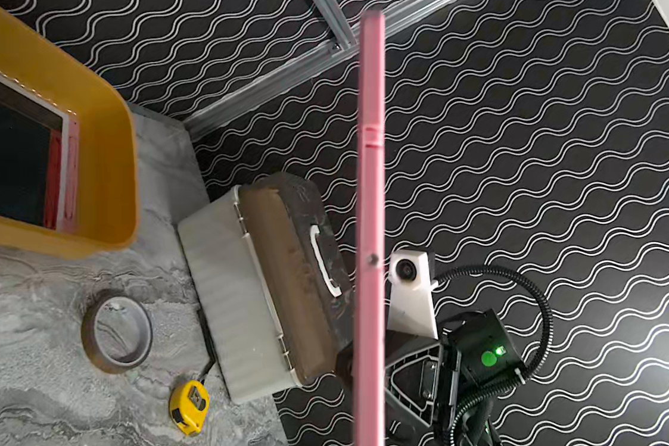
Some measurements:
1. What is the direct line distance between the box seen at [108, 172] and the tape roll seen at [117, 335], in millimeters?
~196 mm
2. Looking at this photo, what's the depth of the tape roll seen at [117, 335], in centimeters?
~48.1 cm
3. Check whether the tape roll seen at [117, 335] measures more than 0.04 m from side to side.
Yes
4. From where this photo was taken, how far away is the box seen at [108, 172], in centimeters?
~52.4 cm
